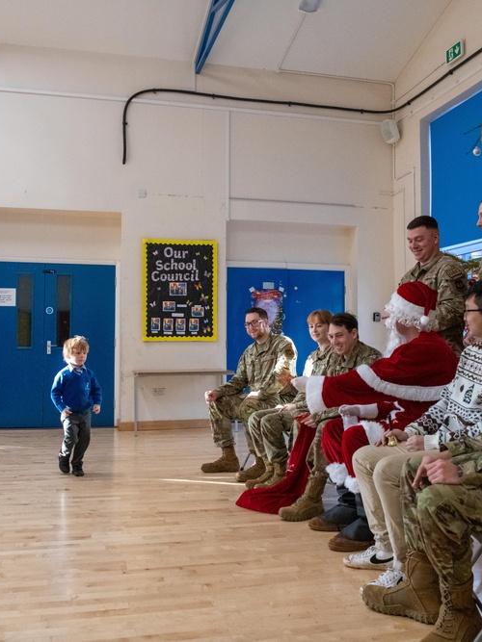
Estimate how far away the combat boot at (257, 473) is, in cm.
444.3
